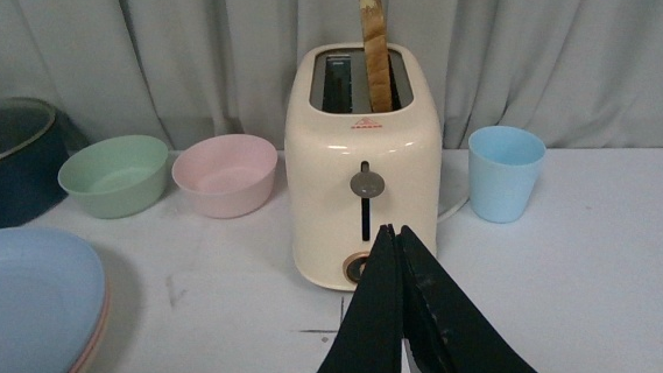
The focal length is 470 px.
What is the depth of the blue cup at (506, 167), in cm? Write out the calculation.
Actual size ≈ 10.2 cm
Edge pixels: (506, 126), (506, 222)
Size in pixels = 222 − 126 = 96 px
Depth = focal length × actual size / size in pixels = 470 × 10.2 / 96 = 49.9 cm
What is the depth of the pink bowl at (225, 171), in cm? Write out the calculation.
Actual size ≈ 11.6 cm
Edge pixels: (173, 176), (273, 176)
Size in pixels = 273 − 173 = 100 px
Depth = focal length × actual size / size in pixels = 470 × 11.6 / 100 = 54.5 cm
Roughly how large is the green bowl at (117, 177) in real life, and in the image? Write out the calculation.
Actual size ≈ 11.0 cm
Edge pixels: (65, 190), (167, 165)
Size in pixels = √((167 − 65)² + (190 − 165)²) = 105 px
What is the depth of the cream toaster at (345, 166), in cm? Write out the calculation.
Actual size ≈ 12.1 cm
Edge pixels: (287, 166), (439, 166)
Size in pixels = 439 − 287 = 152 px
Depth = focal length × actual size / size in pixels = 470 × 12.1 / 152 = 37.4 cm
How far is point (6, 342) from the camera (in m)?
0.375
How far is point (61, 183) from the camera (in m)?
0.502
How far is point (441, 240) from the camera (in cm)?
47.5
